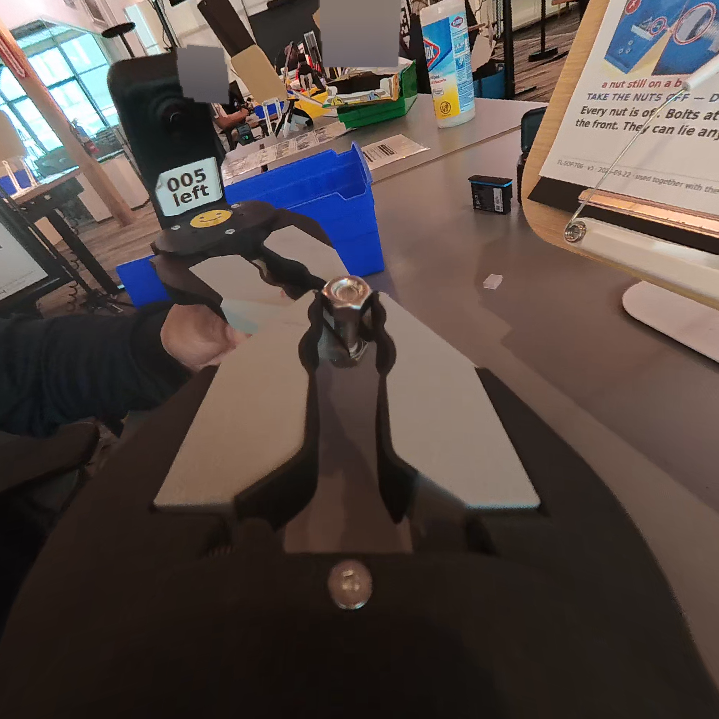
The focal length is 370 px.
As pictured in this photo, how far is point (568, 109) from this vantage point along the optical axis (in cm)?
21.8

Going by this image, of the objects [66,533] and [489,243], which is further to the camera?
[489,243]

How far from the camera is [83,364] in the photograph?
1.074ft

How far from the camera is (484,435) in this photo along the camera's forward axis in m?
0.079

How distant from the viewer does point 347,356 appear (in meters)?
0.149

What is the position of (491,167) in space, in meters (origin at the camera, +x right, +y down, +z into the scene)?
(0.199, -0.299, 0.546)

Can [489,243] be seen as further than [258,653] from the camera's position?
Yes

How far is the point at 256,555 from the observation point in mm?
56

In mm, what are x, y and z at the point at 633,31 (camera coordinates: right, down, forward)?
(143, -174, 184)

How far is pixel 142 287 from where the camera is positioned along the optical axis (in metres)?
0.382

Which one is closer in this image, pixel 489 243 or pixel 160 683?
pixel 160 683

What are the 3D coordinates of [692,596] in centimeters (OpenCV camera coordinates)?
(13.2, 9.2, 16.2)

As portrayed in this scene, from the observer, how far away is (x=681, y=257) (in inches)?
6.36

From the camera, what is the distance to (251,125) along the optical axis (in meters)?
2.016

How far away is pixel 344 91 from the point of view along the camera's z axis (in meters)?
0.941

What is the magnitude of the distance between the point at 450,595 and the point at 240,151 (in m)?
1.719

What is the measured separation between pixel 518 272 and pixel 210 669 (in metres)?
0.362

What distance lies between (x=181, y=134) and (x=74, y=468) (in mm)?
398

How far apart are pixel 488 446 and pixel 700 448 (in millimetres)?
192

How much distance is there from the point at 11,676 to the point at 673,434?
26.2 centimetres

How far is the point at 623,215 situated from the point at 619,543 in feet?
0.633
